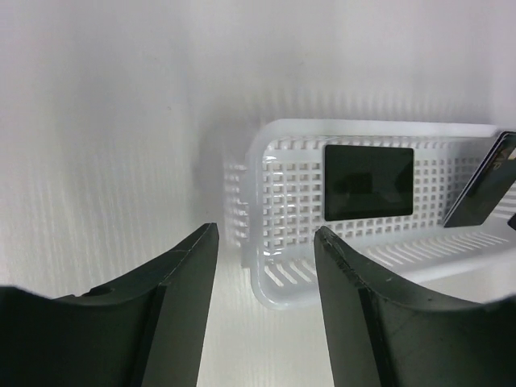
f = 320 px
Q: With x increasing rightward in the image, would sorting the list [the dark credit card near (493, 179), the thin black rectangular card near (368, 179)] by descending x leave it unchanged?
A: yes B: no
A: A
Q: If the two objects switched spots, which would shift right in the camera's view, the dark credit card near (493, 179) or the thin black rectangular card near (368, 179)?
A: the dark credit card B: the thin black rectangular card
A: B
